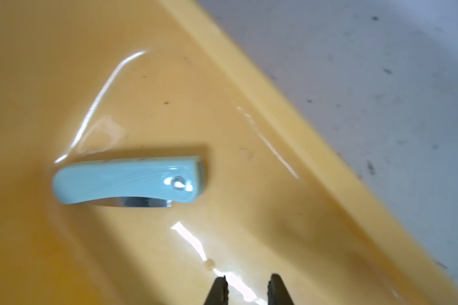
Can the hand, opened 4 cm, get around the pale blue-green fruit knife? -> yes
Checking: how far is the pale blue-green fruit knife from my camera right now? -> The estimated depth of the pale blue-green fruit knife from the camera is 12.2 cm.
